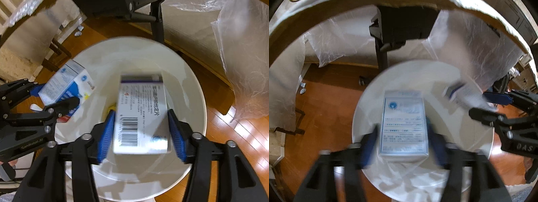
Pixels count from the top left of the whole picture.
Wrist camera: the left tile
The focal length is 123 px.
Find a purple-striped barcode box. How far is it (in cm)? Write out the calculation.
Location: (142, 113)
Edges: (116, 114), (167, 113)
Size in pixels = sqrt((167 - 116)**2 + (114 - 113)**2) = 51 px
Physical size ~ 4.8 cm
Depth = focal length * physical size / size in pixels = 123 * 4.8 / 51 = 11.6 cm
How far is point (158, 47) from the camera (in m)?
0.192
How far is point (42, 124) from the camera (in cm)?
9.1
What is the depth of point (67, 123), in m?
0.214
